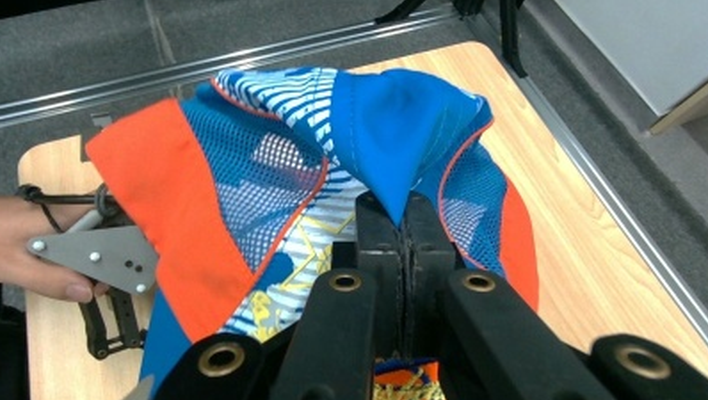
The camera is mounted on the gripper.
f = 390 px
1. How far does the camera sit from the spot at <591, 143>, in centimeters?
125.7
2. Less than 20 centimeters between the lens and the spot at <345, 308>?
yes
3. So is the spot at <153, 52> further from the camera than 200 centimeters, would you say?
no
